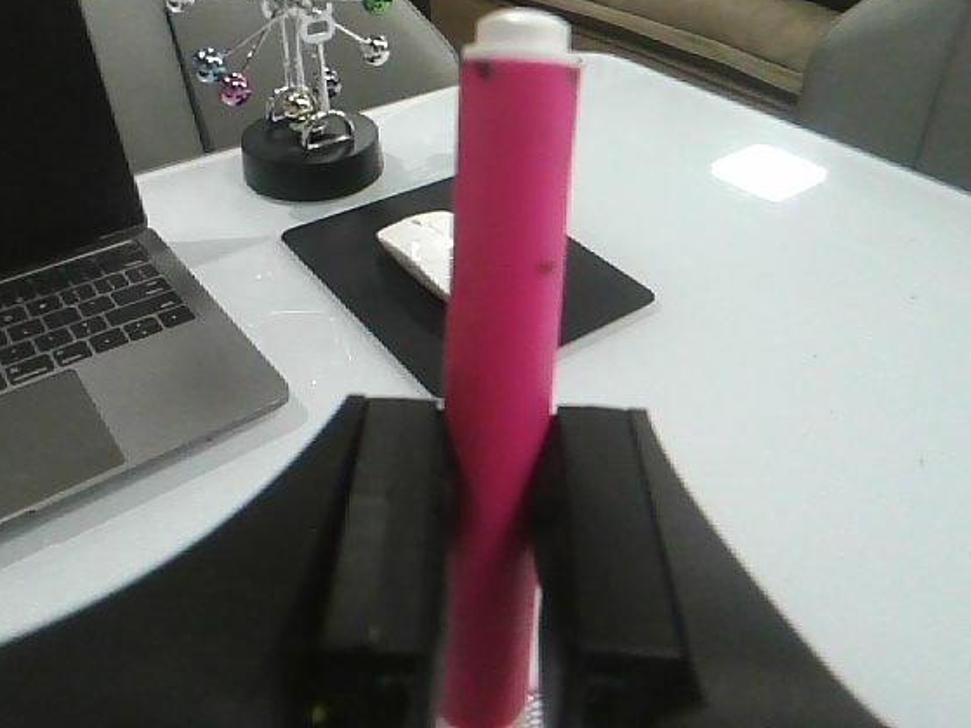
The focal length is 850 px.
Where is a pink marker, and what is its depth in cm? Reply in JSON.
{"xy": [518, 98], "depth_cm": 9.6}
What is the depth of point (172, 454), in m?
0.411
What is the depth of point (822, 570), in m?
0.367
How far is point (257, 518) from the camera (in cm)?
8.4
